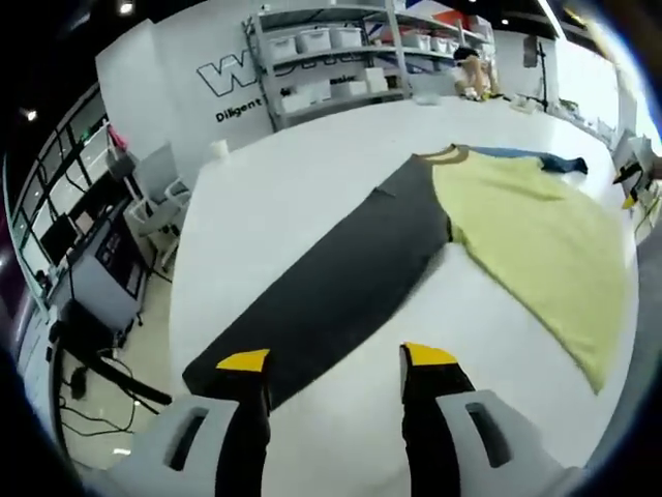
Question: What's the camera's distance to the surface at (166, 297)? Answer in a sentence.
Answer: In camera coordinates, the surface at (166, 297) has a depth of 132.8 centimetres.

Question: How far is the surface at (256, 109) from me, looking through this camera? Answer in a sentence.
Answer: By my estimate, the surface at (256, 109) is 199.2 centimetres from the camera.

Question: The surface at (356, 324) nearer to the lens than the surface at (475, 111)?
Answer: Yes.

